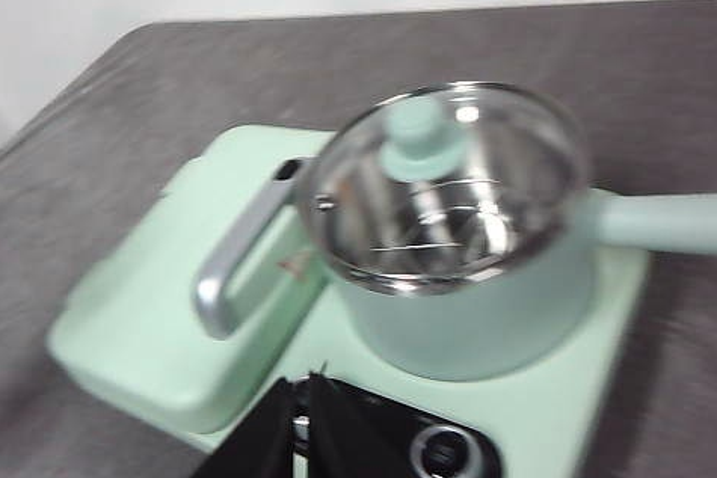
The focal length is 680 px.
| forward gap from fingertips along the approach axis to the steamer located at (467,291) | 19 centimetres |
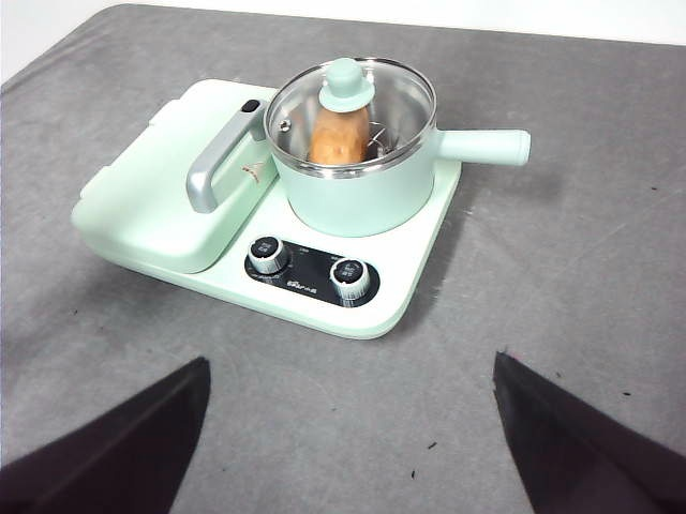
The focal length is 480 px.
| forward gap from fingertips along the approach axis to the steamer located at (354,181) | 29 centimetres |
